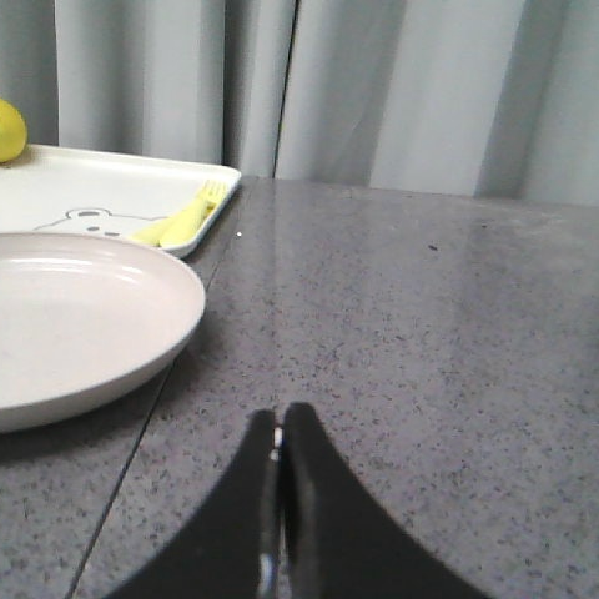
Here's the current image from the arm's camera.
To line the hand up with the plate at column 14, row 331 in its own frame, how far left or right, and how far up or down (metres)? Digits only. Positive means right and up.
(-0.145, -0.068)
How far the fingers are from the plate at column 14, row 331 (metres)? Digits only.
0.258
